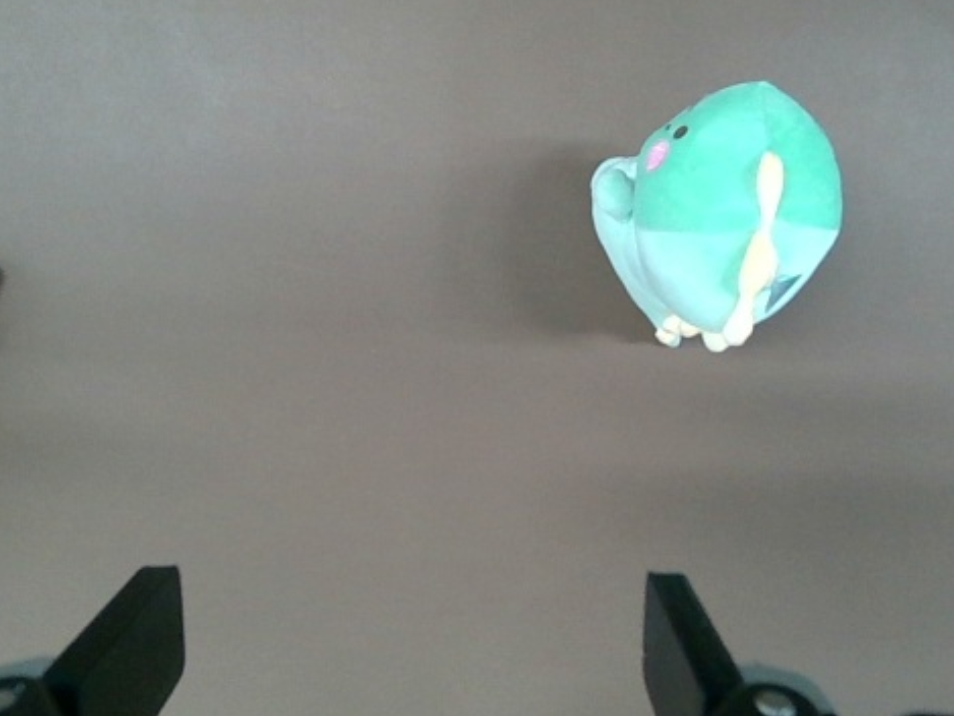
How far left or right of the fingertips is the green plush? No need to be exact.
Right: 13 centimetres.
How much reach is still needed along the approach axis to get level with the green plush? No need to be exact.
23 centimetres.
